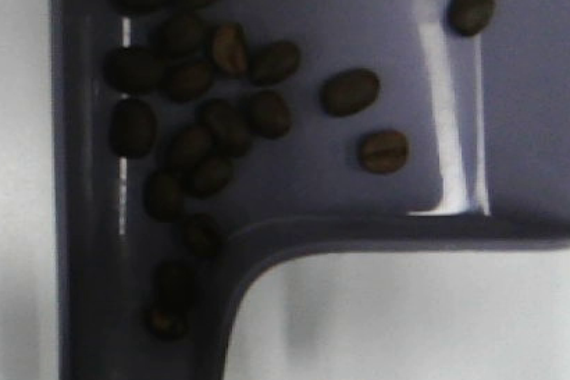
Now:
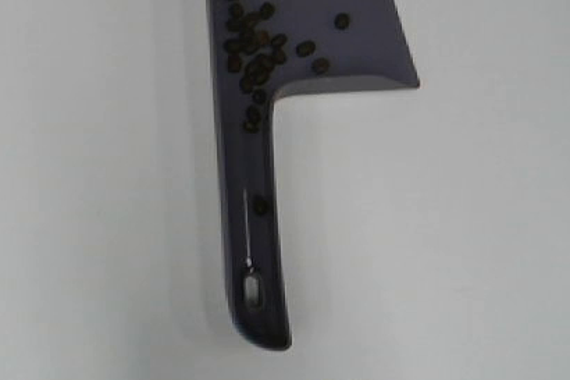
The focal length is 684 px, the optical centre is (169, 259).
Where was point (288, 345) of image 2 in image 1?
out of view
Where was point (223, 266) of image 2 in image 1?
out of view
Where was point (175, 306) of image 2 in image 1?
out of view
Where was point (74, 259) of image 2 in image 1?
out of view
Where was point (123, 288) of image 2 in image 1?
out of view
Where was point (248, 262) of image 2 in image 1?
out of view
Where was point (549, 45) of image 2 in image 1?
out of view
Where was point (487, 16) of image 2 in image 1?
out of view
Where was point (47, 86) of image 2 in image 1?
out of view
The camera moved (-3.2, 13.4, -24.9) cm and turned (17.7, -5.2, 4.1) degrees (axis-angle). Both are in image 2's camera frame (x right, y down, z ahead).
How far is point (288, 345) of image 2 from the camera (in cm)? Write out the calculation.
In image 1: out of view, so can't triangulate
Estimated depth ≈ 35.1 cm
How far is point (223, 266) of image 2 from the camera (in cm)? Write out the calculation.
In image 1: out of view, so can't triangulate
Estimated depth ≈ 36.9 cm
